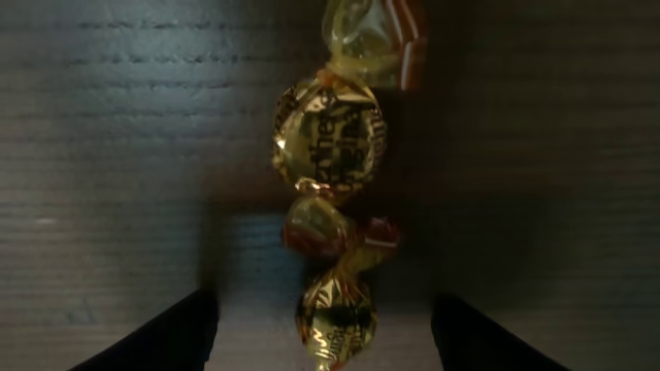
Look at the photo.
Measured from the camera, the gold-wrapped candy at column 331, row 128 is 2.2 inches away.
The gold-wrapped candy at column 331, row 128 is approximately 0.8 inches in width.
